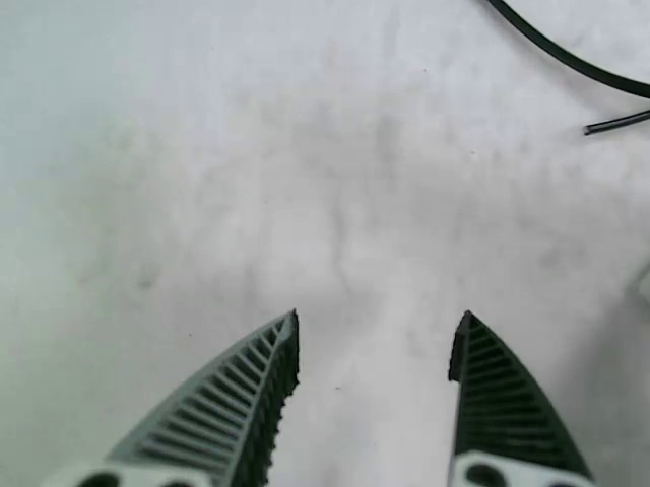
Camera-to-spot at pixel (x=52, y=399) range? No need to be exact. 175 mm
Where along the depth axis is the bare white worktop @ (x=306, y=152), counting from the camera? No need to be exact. 180 mm
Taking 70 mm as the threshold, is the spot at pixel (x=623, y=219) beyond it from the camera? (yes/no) yes
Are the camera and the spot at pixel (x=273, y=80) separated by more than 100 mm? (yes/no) yes
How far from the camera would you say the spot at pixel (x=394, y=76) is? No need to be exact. 179 mm
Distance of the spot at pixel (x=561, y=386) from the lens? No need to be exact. 150 mm
